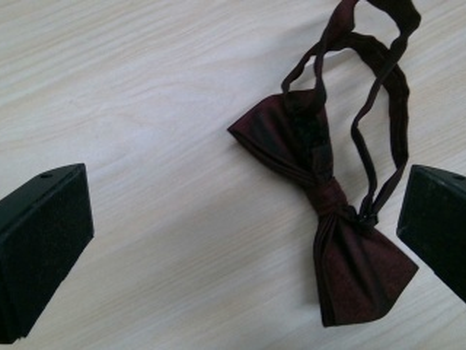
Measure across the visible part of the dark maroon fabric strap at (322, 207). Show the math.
True size ≈ 13.0 cm
Edge pixels: (321, 308), (324, 32)
Apparent size = √((324 - 321)² + (308 - 32)²) = 276 px
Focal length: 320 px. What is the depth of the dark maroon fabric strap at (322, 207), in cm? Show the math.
Depth = focal length × true size / apparent size = 320 × 13.0 / 276 = 15.1 cm
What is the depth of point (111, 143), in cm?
17.8
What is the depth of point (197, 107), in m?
0.182
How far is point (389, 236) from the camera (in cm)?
16.9
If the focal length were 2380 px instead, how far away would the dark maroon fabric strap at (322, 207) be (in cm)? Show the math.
Depth = focal length × true size / apparent size = 2380 × 13.0 / 276 = 112.1 cm
